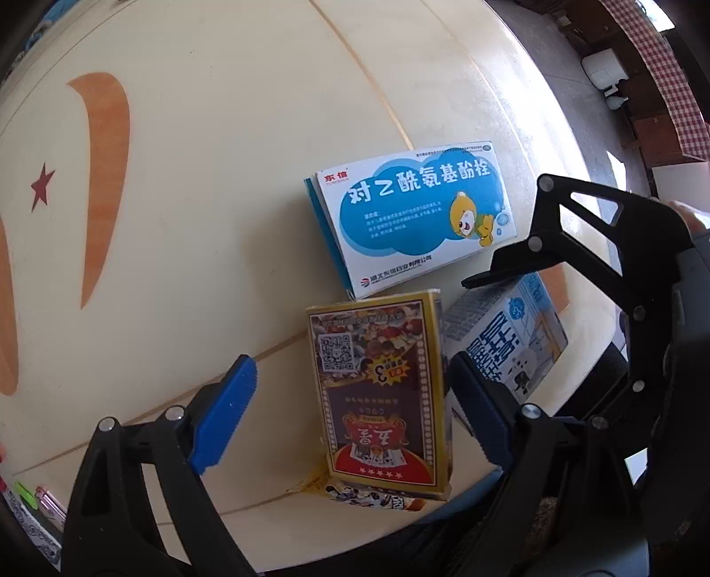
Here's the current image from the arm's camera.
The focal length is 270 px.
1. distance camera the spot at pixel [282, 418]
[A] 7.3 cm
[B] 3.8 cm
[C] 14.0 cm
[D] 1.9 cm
C
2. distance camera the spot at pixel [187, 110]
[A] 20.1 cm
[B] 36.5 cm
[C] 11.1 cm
C
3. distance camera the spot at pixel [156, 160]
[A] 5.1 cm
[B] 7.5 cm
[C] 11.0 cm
C
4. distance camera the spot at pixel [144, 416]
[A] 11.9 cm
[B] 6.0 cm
A
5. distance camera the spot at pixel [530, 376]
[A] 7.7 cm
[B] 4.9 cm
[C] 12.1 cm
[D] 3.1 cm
C
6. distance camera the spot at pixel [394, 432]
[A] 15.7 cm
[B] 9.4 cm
B
